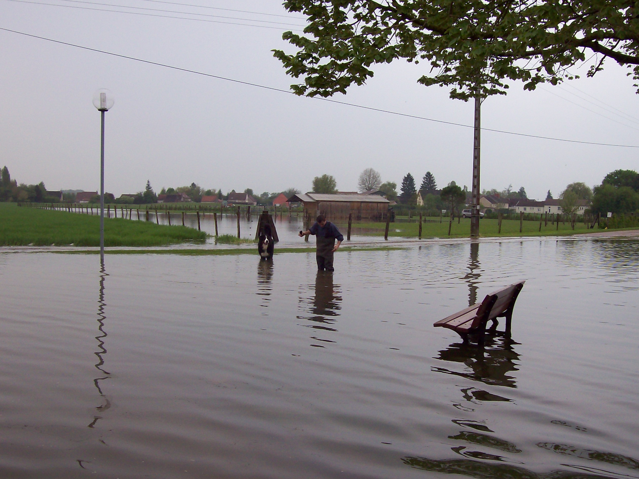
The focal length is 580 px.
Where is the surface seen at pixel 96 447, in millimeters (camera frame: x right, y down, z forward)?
(-1575, 1467, 4101)

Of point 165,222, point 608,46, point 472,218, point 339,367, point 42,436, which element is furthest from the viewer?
point 165,222

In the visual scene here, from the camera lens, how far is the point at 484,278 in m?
15.3

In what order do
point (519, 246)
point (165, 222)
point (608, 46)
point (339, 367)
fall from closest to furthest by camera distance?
point (339, 367) < point (608, 46) < point (519, 246) < point (165, 222)

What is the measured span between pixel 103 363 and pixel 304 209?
56.3m

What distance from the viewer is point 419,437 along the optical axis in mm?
4427

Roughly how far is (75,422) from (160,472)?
3.84ft

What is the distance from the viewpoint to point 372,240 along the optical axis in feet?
110

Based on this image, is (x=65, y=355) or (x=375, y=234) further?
(x=375, y=234)

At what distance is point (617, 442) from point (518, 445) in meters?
0.84

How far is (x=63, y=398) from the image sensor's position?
5.08m

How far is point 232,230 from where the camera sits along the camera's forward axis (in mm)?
44665

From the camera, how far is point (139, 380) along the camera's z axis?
5671mm

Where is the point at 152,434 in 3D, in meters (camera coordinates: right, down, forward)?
(-1.25, 1.46, 4.34)

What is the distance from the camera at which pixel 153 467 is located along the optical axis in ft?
12.6

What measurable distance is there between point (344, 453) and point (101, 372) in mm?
2980

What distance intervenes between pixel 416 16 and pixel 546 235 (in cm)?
3444

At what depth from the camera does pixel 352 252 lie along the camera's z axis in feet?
77.7

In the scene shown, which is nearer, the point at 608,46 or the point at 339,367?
the point at 339,367

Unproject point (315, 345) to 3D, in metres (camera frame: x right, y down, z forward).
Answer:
(-0.05, 1.35, 7.30)

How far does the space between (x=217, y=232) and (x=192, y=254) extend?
476 inches

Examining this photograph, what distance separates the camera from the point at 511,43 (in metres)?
6.40

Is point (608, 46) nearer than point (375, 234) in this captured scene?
Yes
